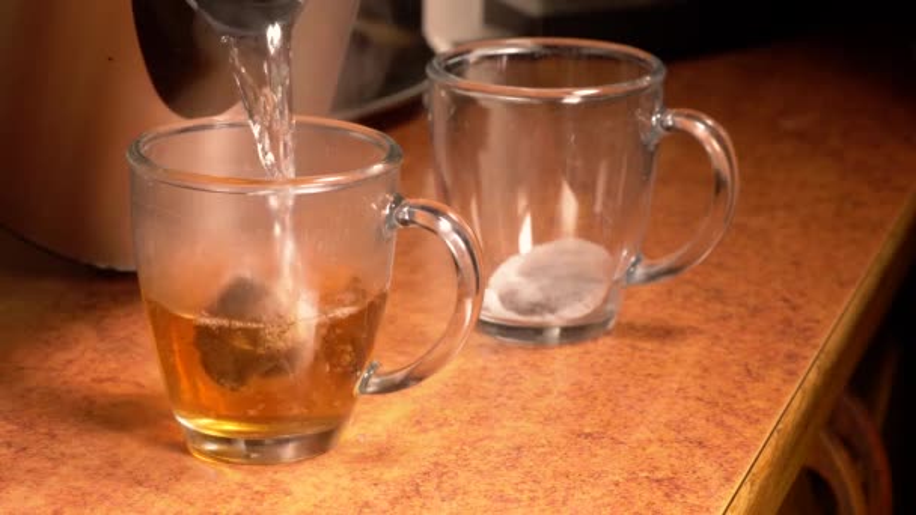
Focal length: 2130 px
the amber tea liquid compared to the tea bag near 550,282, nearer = amber tea liquid
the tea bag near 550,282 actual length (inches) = 1.9
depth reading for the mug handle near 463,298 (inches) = 27.1
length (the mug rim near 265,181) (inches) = 3.3
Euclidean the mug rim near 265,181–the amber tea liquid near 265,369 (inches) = 2.4
